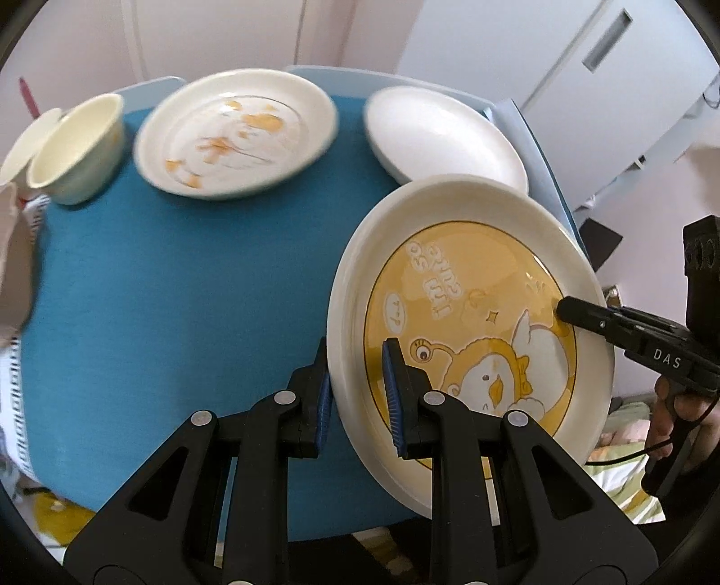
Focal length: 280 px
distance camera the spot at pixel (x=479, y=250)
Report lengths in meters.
Approximately 0.156 m.
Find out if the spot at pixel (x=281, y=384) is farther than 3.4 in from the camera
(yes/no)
yes
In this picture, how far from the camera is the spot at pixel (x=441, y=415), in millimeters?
Maybe 68 mm.
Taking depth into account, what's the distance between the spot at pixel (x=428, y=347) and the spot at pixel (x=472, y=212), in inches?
3.3 in
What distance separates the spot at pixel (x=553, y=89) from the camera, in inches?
14.9 in, roughly.
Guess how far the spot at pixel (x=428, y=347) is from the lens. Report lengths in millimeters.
Roughly 136 mm.
